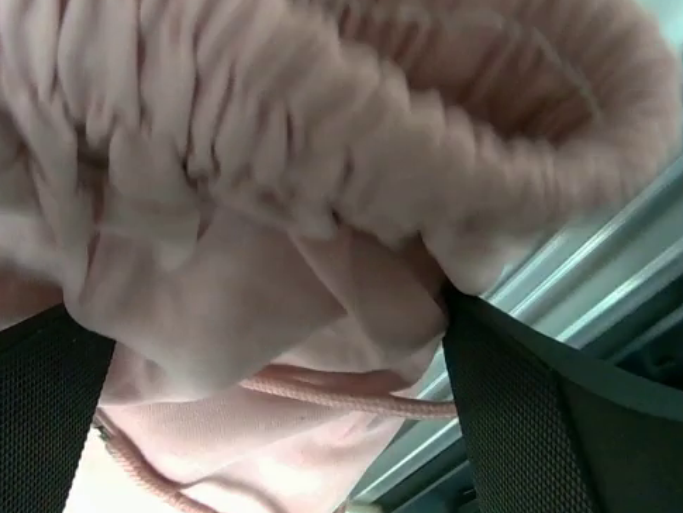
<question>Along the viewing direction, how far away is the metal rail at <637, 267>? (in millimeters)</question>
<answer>~161mm</answer>
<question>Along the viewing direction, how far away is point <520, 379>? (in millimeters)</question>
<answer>~96mm</answer>
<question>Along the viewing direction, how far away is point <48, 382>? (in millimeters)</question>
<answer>~104mm</answer>
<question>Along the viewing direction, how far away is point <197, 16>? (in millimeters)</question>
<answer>~71mm</answer>
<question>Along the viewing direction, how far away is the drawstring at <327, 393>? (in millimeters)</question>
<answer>~123mm</answer>
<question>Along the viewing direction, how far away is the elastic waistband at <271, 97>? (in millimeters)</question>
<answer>~78mm</answer>
